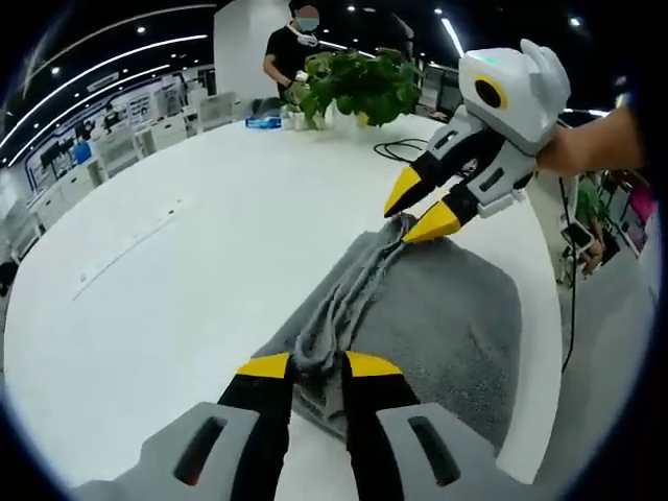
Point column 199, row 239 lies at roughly twenty-five centimetres from the camera.
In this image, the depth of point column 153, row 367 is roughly thirteen centimetres.
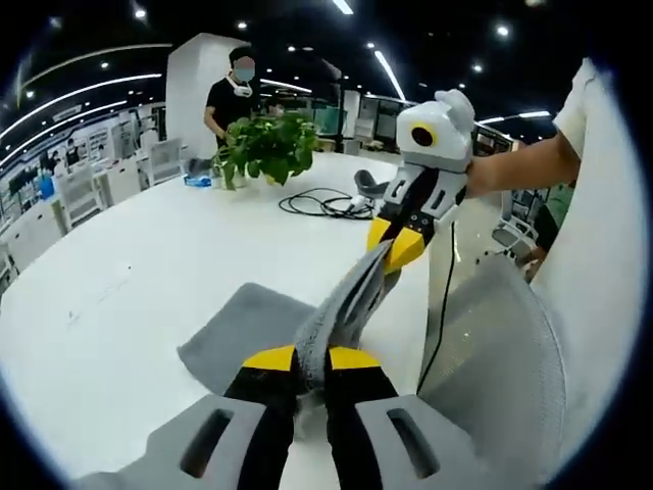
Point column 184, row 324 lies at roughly twenty-eight centimetres from the camera.
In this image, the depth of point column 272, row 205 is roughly sixty-seven centimetres.
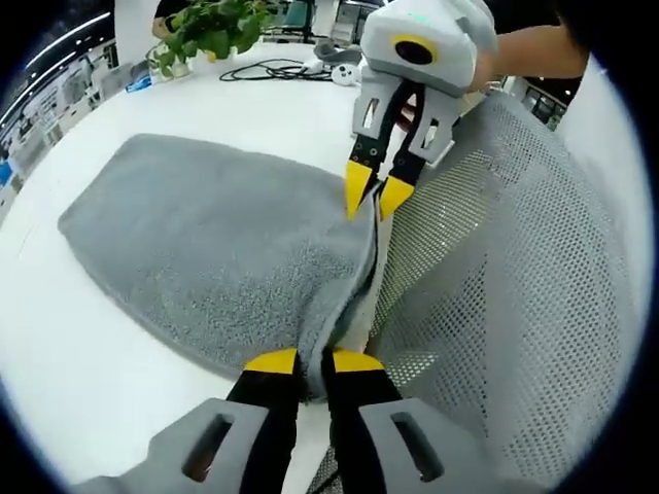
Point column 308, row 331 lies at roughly twelve centimetres from the camera.
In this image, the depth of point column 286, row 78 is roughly forty centimetres.
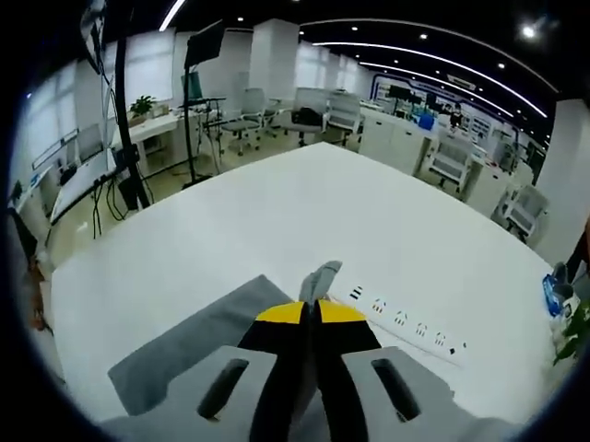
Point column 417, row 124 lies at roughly two hundred fifty-two centimetres from the camera.
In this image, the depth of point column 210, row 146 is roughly two hundred sixty centimetres.
